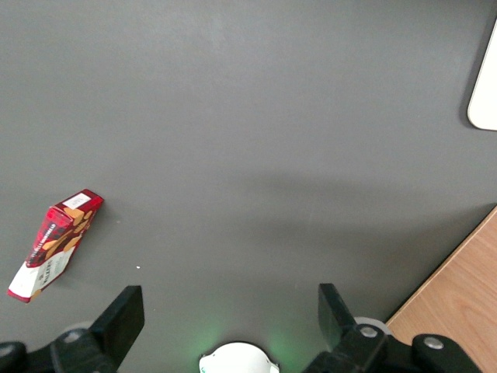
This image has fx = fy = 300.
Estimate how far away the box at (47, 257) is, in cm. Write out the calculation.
True span ~ 23.0 cm
Edges: (24, 302), (84, 189)
Span in pixels = sqrt((84 - 24)**2 + (302 - 189)**2) = 128 px
Depth = focal length * true span / span in pixels = 300 * 23.0 / 128 = 53.9 cm
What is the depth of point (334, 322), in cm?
11.7
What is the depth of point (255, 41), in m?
0.497
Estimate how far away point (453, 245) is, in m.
0.605
